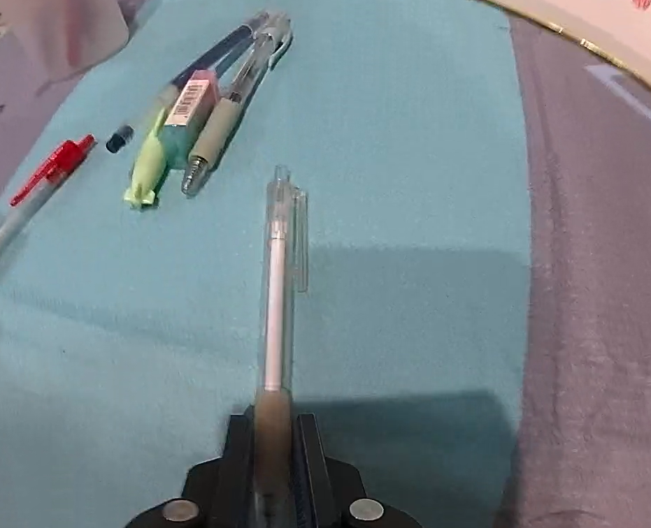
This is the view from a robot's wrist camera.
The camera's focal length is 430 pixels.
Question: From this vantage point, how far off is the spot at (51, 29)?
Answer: 19.3 centimetres

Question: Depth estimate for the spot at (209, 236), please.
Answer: 16.1 centimetres

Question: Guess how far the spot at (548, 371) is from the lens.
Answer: 13.3 centimetres

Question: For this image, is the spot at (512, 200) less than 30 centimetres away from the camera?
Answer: Yes

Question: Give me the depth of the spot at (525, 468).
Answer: 11.7 centimetres

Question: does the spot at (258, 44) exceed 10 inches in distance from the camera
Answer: No

